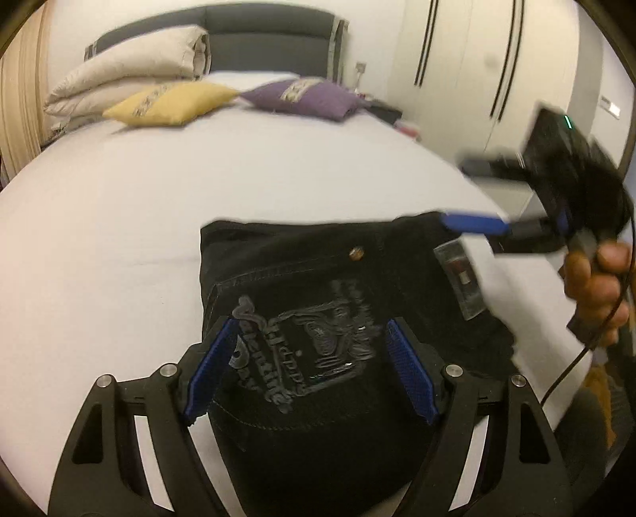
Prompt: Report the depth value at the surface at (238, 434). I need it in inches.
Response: 4.2 in

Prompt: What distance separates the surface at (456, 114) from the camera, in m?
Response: 1.239 m

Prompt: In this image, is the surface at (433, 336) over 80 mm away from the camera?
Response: yep

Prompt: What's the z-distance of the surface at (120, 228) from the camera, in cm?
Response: 25.1 cm

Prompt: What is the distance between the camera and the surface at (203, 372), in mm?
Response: 74 mm

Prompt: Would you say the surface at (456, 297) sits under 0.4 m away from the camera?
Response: yep

